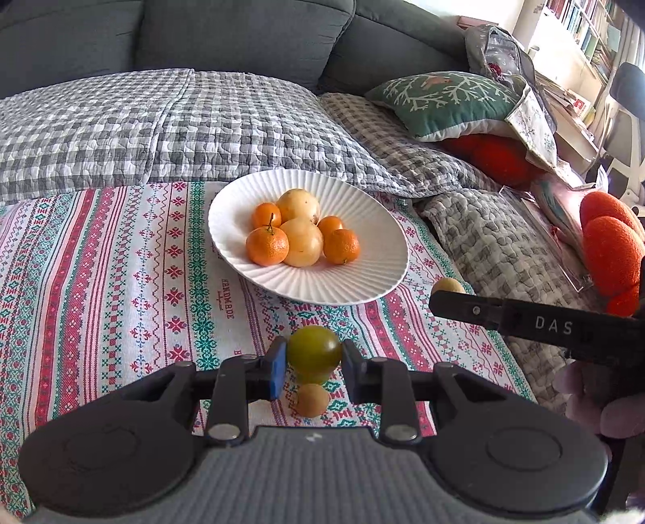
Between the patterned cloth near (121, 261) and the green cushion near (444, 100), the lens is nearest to the patterned cloth.
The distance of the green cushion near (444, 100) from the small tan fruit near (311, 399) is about 57.1 cm.
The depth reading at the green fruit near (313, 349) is 14.3 cm.
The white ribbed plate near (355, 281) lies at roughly 28.7 cm from the camera.
